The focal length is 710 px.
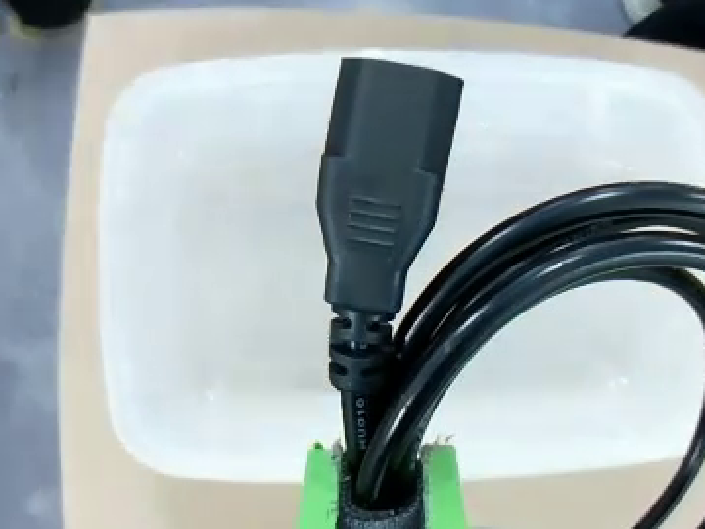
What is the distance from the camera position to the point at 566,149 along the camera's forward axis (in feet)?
1.459

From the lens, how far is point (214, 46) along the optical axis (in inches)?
18.55

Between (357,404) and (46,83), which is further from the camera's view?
(46,83)

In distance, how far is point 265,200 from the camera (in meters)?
0.455

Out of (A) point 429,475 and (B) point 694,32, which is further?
(B) point 694,32

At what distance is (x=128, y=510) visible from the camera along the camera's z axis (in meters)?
0.455

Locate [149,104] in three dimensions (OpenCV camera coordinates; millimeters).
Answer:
(-106, -84, 356)

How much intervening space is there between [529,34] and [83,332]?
14.61 inches

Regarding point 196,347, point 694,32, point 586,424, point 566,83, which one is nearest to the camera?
point 566,83

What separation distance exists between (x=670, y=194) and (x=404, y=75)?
2.15 inches

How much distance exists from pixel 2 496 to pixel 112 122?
126.6 cm

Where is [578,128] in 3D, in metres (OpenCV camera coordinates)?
(0.139, -0.086, 0.421)

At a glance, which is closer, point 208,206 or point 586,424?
point 586,424

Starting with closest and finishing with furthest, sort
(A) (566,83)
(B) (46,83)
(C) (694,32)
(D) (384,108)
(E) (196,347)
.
1. (D) (384,108)
2. (A) (566,83)
3. (E) (196,347)
4. (C) (694,32)
5. (B) (46,83)

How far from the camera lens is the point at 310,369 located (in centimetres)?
45.3

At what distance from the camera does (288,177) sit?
0.455 meters

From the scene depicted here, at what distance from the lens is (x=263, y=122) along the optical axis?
1.385 ft

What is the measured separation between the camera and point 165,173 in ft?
1.319

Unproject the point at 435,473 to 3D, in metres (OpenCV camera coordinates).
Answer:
(0.016, 0.041, 0.135)

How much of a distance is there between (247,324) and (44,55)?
1182 millimetres

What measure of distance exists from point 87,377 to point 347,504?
372mm

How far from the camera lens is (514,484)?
1.497ft

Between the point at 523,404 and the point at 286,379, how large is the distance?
0.155 metres
